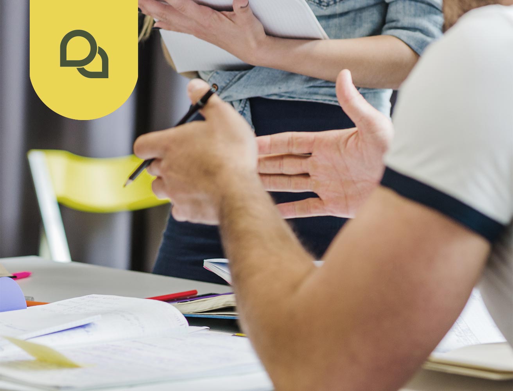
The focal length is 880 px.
| true distance the red pen @ (175, 296) to the point at (377, 76) | 53 cm |
| the red pen @ (175, 296) depth value | 132 cm |
| viewer distance to the yellow paper | 94 cm |
| farther one between the point at (325, 174) and the point at (332, 328) | The point at (325, 174) |
| the point at (377, 76) camera range | 153 cm |
| estimated depth of the point at (502, 159) | 77 cm |
